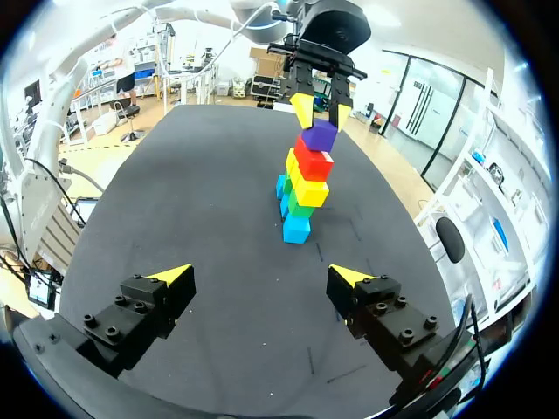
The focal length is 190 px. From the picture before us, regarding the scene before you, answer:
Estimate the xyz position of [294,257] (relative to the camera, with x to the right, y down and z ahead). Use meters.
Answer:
(0.036, 0.073, 0.240)

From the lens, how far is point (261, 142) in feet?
1.477

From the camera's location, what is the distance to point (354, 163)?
0.472m

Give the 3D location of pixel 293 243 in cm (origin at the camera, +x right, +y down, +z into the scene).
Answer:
(3.6, 5.6, 25.7)

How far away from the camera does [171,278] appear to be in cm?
7.7

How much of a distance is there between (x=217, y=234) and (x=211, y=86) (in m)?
3.527

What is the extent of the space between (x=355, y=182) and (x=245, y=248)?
308mm

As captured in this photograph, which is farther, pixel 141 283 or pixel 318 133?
pixel 318 133

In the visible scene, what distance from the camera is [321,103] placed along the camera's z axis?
11.918 ft

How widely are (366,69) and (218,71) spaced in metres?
3.691

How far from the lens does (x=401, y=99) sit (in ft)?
9.529

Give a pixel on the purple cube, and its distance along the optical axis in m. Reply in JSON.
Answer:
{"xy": [319, 134], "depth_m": 0.187}

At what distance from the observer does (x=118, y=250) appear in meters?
0.187

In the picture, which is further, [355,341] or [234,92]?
[234,92]

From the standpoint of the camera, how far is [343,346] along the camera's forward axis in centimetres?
15.7

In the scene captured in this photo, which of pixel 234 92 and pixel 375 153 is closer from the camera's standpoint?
pixel 375 153

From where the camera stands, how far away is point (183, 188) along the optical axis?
0.294 metres

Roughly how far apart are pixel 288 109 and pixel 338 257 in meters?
2.385
